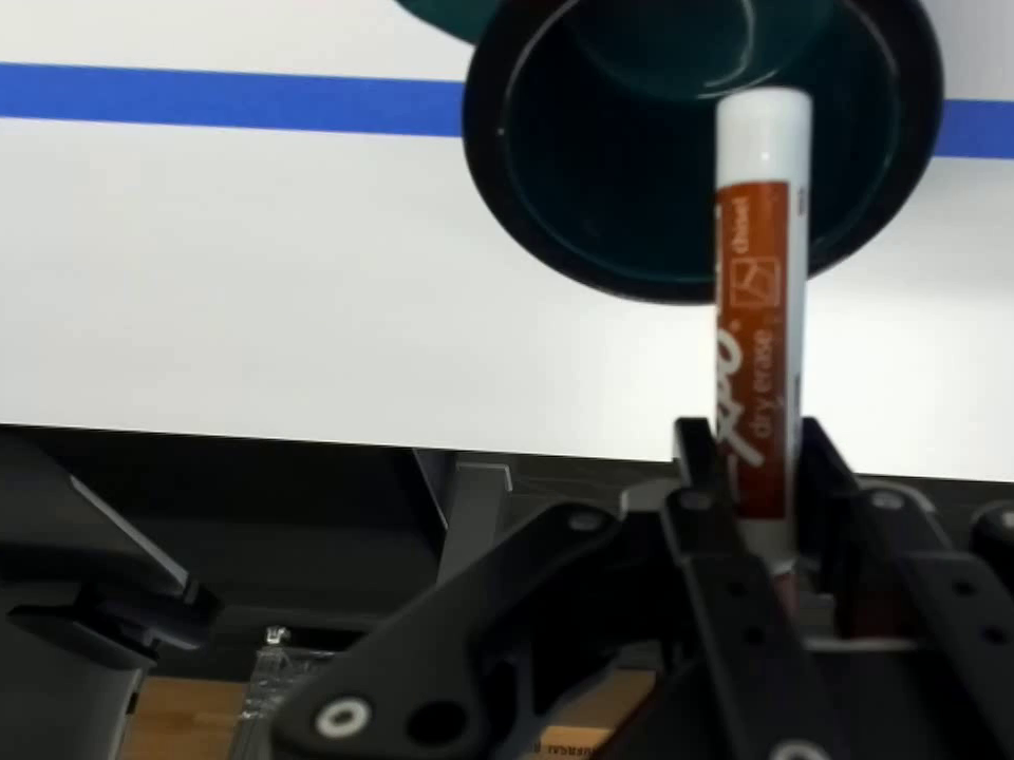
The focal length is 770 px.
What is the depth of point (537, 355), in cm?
39.5
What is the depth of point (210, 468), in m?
0.87
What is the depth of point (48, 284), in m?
0.38
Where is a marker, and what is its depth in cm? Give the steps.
Position in the image: (763, 119)
Opposite edges: (718, 330), (802, 331)
Apparent size = sqrt((802 - 718)^2 + (331 - 330)^2) = 84 px
Actual size ≈ 1.6 cm
Depth = focal length * actual size / apparent size = 770 * 1.6 / 84 = 14.7 cm
